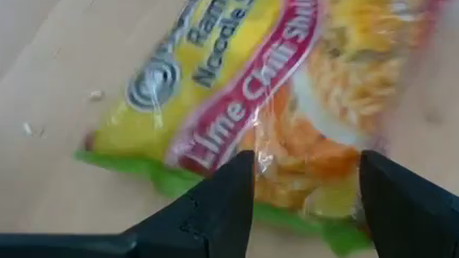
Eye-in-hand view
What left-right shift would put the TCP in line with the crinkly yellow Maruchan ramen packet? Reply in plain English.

Just about 0.011 m to the left.

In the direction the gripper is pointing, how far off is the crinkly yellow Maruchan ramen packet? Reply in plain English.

Roughly 0.028 m.

